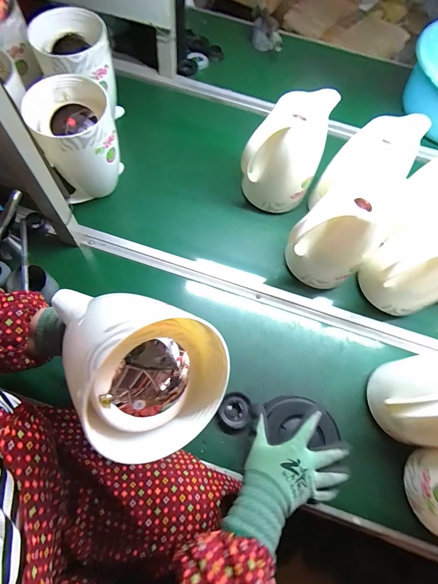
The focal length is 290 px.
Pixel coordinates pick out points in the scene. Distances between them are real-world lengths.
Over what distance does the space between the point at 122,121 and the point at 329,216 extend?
612 mm

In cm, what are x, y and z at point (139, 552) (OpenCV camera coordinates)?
(-10.9, 35.3, 35.7)

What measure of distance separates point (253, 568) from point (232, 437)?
0.255m

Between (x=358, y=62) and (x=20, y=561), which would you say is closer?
(x=20, y=561)

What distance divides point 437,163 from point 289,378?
508 millimetres

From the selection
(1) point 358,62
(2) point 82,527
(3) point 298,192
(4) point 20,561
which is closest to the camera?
(4) point 20,561

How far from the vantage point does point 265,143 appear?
1.978 ft

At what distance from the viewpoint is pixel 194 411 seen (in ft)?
1.082

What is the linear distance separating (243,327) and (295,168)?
1.144 feet

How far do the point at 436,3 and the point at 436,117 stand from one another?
1.916m

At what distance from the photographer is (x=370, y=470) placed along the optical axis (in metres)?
0.532

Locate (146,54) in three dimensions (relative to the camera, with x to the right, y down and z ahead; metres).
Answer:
(-0.195, -0.616, 0.820)

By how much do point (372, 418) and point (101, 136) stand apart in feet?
2.417

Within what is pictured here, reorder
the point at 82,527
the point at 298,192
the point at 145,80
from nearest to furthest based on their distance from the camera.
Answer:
the point at 82,527, the point at 298,192, the point at 145,80

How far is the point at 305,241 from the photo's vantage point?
0.589 m

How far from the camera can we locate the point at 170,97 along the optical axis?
2.777 feet

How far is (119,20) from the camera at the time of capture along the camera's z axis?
73.9 cm

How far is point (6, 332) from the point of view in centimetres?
35.5

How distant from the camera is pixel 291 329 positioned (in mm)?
634

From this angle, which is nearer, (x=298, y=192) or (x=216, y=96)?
(x=298, y=192)

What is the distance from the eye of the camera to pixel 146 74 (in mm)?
849

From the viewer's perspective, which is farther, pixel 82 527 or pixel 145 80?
pixel 145 80

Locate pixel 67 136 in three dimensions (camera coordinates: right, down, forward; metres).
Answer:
(-0.259, -0.258, 0.506)
